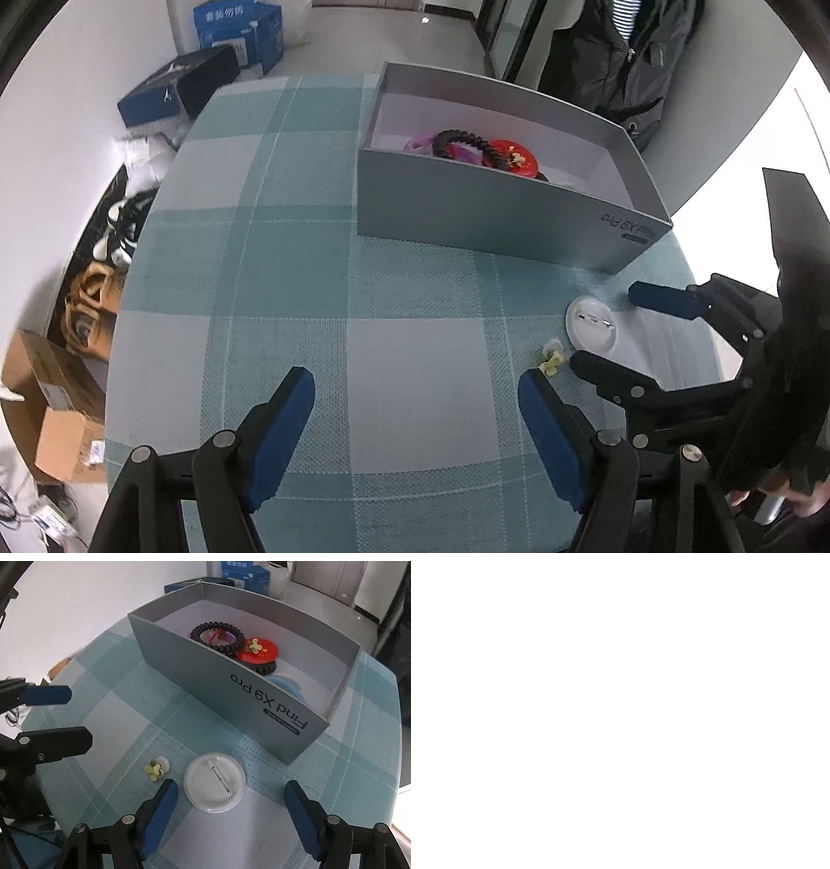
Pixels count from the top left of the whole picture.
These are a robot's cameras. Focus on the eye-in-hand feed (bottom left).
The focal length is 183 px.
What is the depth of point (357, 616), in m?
1.295
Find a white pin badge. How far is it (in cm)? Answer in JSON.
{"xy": [214, 782], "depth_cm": 12.0}
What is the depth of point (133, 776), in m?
0.120
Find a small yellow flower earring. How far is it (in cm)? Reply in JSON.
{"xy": [156, 769], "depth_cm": 11.5}
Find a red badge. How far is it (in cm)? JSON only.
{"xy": [259, 651], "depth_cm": 15.7}
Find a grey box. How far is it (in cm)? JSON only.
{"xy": [256, 695], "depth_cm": 9.2}
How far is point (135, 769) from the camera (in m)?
0.123
